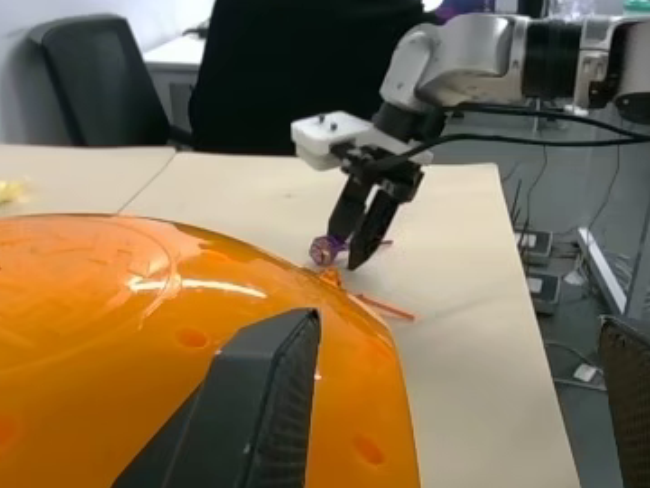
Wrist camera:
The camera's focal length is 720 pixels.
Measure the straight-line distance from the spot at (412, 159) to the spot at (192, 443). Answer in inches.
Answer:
19.2
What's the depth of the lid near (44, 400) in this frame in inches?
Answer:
4.0
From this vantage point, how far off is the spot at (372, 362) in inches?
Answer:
5.2
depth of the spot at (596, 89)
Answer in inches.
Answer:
18.8
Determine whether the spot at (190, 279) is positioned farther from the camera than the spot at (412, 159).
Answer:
No.
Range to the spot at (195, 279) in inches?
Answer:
5.2
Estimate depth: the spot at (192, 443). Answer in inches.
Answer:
2.7
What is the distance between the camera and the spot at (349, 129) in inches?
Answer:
22.0
